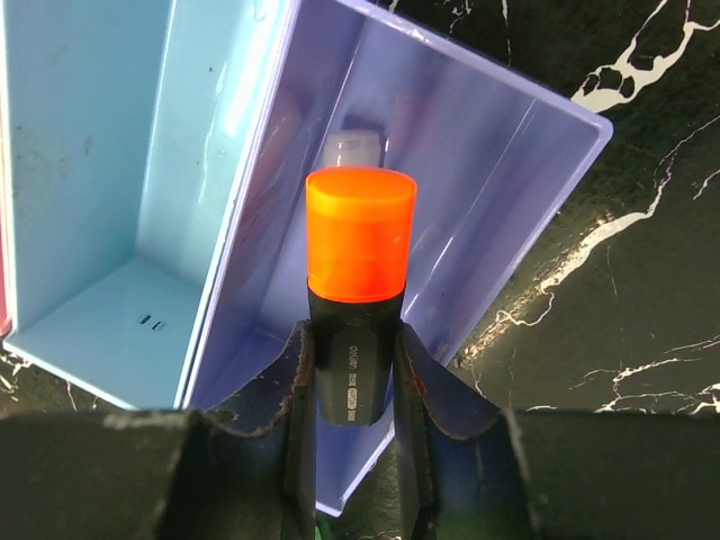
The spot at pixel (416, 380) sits 9.3 centimetres from the camera.
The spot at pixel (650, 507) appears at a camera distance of 2.9 centimetres.
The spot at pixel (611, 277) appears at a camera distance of 17.9 centimetres.
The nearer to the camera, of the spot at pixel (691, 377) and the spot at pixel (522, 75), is the spot at pixel (522, 75).
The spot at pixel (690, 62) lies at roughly 14.0 centimetres from the camera.
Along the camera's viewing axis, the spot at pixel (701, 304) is 17.5 centimetres out.
